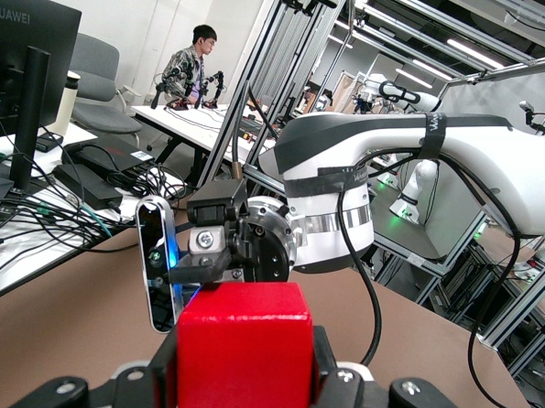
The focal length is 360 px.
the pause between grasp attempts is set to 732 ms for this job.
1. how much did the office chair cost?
can't tell from a photo
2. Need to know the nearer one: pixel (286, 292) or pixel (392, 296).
pixel (286, 292)
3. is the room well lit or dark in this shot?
it's well lit, with bright strip lights on the ceiling.
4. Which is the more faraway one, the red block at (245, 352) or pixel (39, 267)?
pixel (39, 267)
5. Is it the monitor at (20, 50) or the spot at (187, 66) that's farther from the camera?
the spot at (187, 66)
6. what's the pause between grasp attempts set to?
732 ms
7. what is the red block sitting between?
the black gripper fingers
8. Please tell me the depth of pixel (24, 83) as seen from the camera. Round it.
about 78 cm
